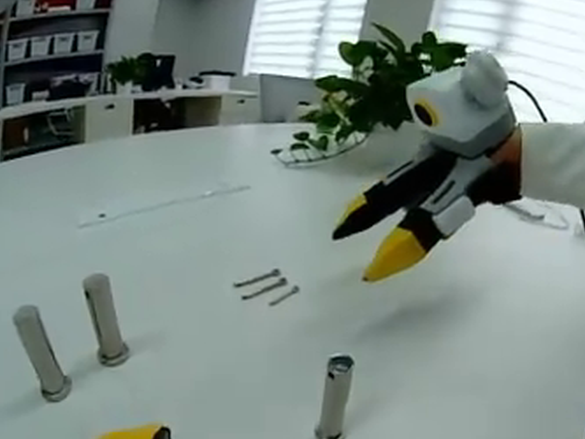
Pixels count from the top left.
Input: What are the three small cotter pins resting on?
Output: The three small cotter pins are lying on the white table.
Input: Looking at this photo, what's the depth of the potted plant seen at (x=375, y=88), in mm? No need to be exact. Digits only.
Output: 814
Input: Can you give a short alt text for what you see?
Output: Gripper over metal pins on a white table
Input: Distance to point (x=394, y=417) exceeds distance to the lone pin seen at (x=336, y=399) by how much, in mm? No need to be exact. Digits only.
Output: 33
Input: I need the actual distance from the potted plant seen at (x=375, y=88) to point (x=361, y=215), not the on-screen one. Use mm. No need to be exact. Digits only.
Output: 593
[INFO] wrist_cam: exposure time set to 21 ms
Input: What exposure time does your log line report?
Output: The log line reports an exposure time of 21 ms.
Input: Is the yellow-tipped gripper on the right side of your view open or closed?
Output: Open, fingers apart
